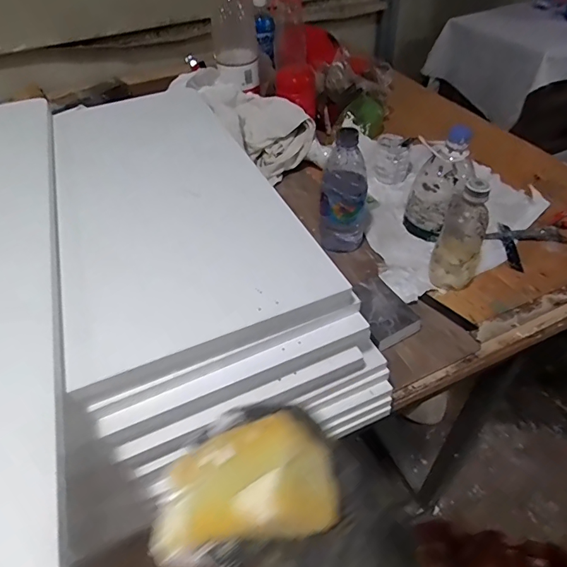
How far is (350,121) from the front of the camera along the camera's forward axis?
2.907 feet

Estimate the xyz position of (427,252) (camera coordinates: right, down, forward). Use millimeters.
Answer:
(225, -49, 675)

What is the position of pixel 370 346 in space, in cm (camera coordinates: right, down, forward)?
(9.5, 6.9, 47.3)

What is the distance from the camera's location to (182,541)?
217 mm

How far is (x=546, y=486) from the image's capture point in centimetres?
118.6

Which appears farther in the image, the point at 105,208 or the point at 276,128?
the point at 276,128

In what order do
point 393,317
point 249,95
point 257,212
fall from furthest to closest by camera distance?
1. point 249,95
2. point 393,317
3. point 257,212

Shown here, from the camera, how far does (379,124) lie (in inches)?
38.63

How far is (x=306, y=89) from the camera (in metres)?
0.864

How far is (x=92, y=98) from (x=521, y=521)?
1.551 metres

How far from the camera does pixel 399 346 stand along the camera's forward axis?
0.555 meters

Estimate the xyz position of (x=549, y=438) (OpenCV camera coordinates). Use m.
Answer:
(0.771, 0.449, 1.252)

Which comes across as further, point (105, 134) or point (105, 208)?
point (105, 134)

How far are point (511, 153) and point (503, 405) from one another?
810mm

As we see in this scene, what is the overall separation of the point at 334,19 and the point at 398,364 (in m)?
1.418

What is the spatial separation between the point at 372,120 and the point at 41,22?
86.5 cm

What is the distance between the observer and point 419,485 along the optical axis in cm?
119.2

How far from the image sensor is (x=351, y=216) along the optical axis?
2.116 ft

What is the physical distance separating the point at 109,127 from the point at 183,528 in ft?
1.952

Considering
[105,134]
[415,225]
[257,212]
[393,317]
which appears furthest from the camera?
[415,225]

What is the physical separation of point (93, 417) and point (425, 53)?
5.850 ft

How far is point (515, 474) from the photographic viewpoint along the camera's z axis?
3.970 ft

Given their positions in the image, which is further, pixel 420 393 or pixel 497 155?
pixel 497 155
